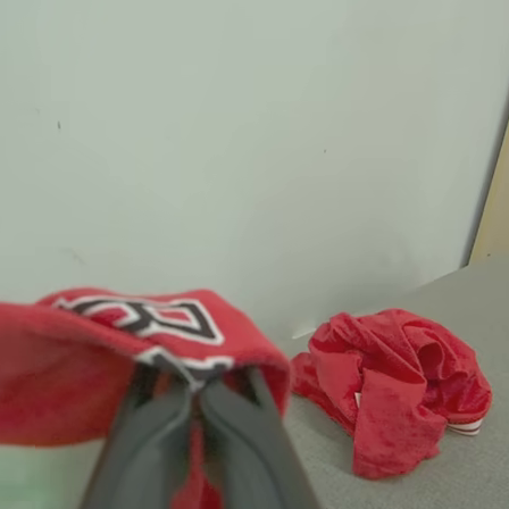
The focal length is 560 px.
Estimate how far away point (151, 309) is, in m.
0.092
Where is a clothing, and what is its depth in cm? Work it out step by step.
Pixel: (390, 373)
Endpoints: (340, 314), (437, 444)
Span in pixels = sqrt((437 - 340)**2 + (444 - 314)**2) = 162 px
Actual span ~ 15.5 cm
Depth = focal length * actual span / span in pixels = 560 * 15.5 / 162 = 53.6 cm
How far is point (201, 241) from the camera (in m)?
0.877
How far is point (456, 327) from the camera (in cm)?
74.9
